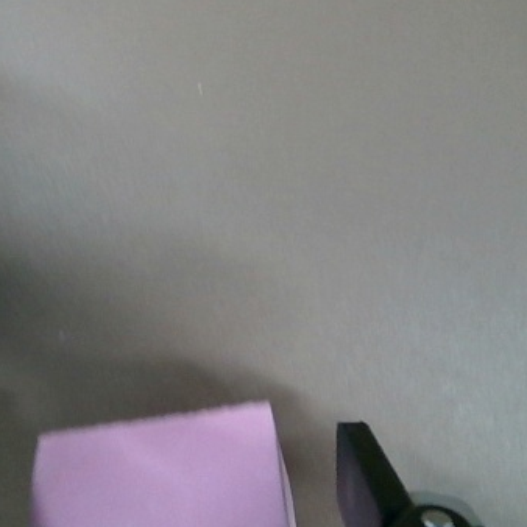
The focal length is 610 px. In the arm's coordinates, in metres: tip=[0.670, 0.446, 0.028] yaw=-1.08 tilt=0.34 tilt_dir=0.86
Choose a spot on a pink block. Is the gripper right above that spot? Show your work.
Pink block: pixel (170, 499)
Going straight down, the gripper lands at: (160, 432)
Gap right in the image ≈ 0.006 m
Gap up in the image ≈ -0.011 m
Image right, in the arm's axes = (cos(yaw), sin(yaw)) = (cos(-1.08), sin(-1.08)) = (0.471, -0.882)
Image up, in the arm's axes = (-sin(yaw), cos(yaw)) = (0.882, 0.471)
Move = gap right × image right + gap up × image up = 0.006 × (0.471, -0.882) + (-0.011) × (0.882, 0.471) = (-0.007, -0.010) m
Goal = tip + move = (0.670, 0.446) + (-0.007, -0.010) = (0.663, 0.436) m
Distance to move = √((-0.007)² + (-0.010)²) = 0.012 m
Lined up (within 0.02 m)? 0.012 < 0.02, so yes
